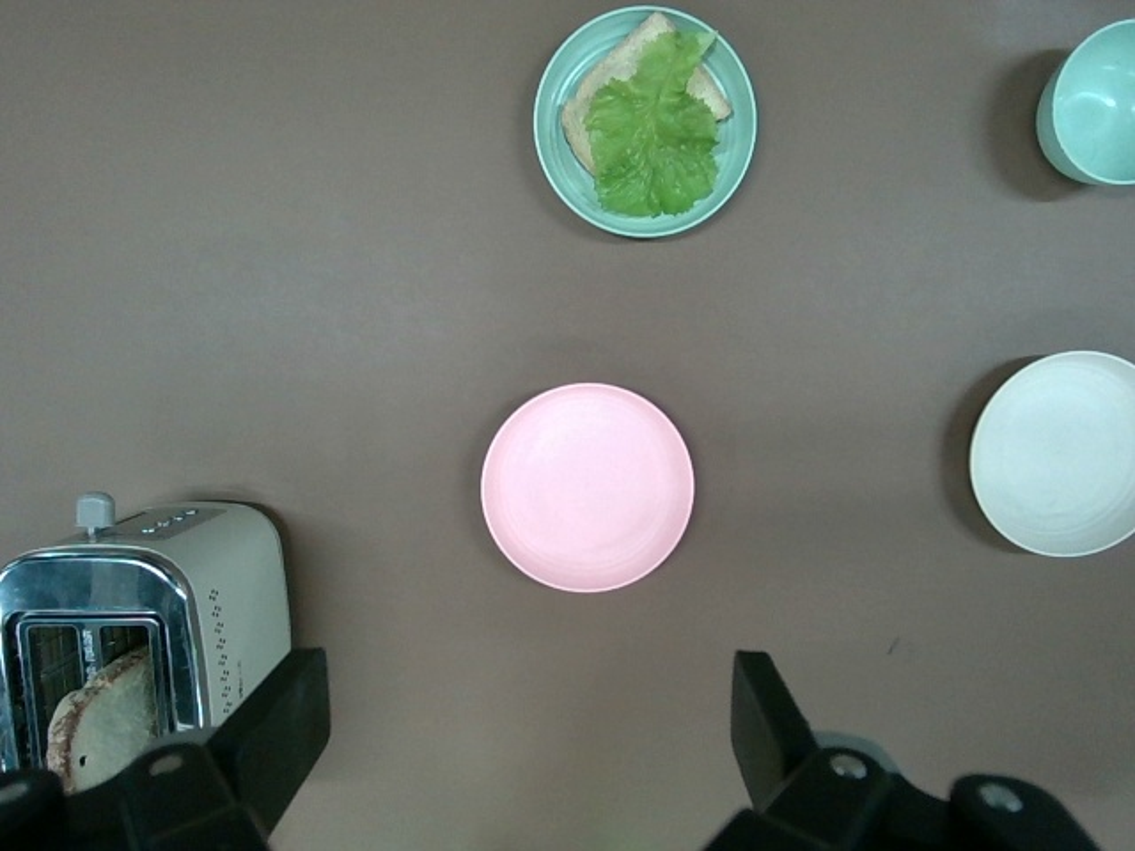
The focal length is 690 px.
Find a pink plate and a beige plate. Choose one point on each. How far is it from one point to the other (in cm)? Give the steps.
Pink plate: at (587, 484), depth ≈ 65.8 cm
Beige plate: at (1059, 456), depth ≈ 65.7 cm
Offset across the image ≈ 45.6 cm
Depth offset = 65.8 − 65.7 = 0.1 cm
Total distance = √(offset across the image² + depth offset²) = √(45.6² + 0.1²) = 45.6 cm
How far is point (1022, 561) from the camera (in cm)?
67.8
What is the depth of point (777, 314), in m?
0.65
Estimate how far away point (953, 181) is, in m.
0.64
